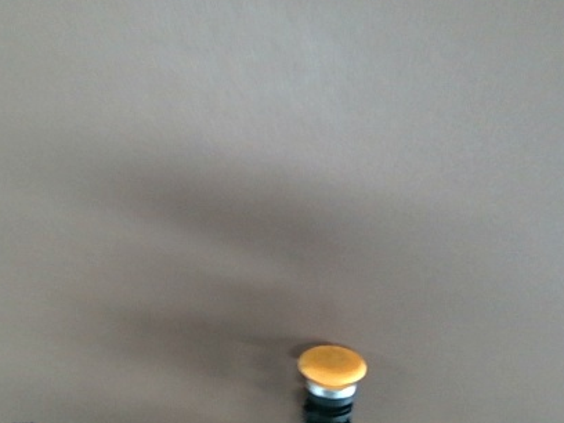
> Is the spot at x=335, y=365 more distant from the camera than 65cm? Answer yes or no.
no
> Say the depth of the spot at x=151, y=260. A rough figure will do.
32cm from the camera.
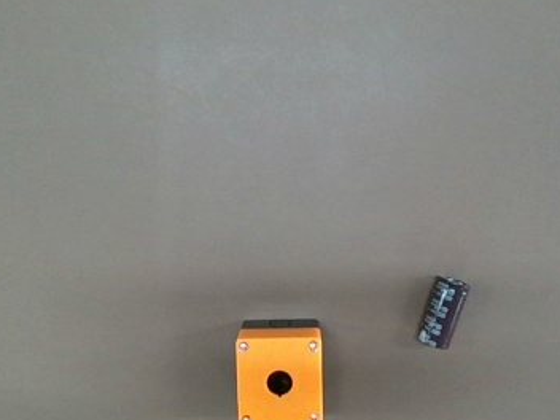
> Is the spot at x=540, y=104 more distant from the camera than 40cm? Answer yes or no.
yes
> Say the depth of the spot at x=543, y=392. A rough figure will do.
57cm from the camera.
